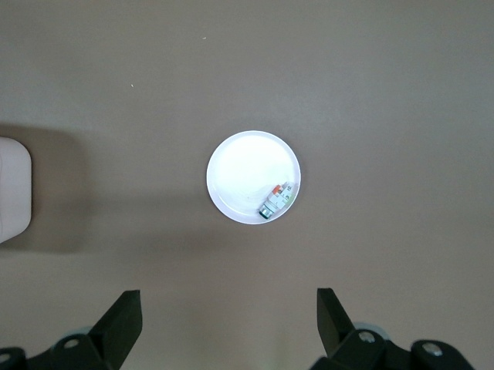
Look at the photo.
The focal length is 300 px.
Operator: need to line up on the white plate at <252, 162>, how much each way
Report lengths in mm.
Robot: 23 millimeters to the right, 57 millimeters up
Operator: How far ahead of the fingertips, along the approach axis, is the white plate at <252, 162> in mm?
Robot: approximately 443 millimeters
